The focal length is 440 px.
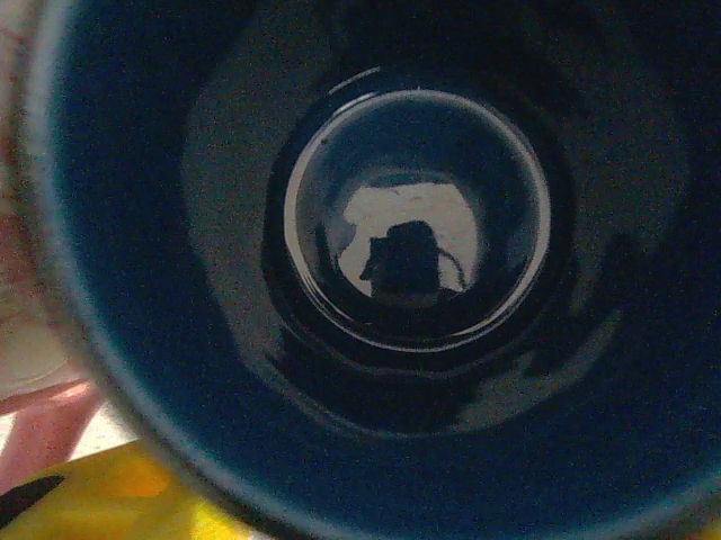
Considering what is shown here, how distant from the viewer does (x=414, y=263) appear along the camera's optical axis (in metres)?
0.132

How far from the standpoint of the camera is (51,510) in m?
0.056

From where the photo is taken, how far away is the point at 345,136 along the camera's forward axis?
0.131m

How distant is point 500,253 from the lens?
0.428 feet

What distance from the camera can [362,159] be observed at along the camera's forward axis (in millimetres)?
132

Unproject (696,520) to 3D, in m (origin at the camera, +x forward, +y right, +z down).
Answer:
(0.054, 0.041, 0.031)

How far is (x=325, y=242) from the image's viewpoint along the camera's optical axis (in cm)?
13.3

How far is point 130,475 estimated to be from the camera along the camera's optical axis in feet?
0.228

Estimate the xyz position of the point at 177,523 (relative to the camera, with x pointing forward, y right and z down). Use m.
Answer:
(0.057, -0.024, 0.033)

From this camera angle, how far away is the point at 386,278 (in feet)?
0.435

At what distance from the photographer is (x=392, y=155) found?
131 millimetres
